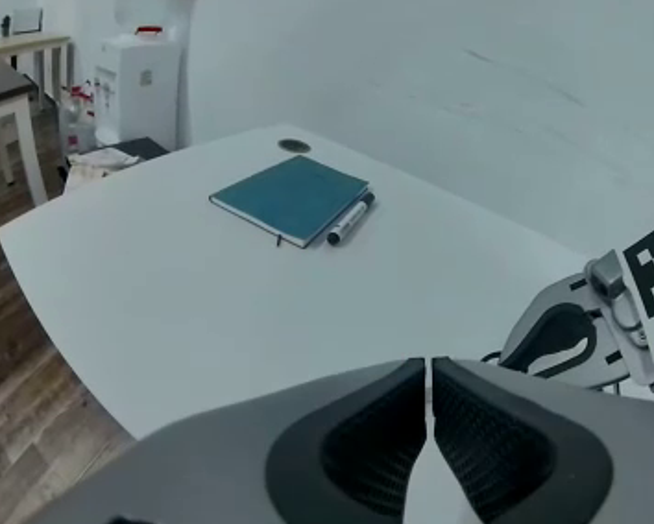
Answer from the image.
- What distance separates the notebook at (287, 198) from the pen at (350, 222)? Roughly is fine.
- About 10 cm, straight-line.
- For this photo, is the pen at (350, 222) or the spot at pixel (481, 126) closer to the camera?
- The closer one is the pen at (350, 222).
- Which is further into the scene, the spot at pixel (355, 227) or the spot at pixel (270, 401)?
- The spot at pixel (355, 227), by depth.
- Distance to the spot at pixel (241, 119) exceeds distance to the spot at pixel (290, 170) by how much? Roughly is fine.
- 55 cm, approximately.
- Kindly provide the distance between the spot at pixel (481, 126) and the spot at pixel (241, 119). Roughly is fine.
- I get 87 cm.
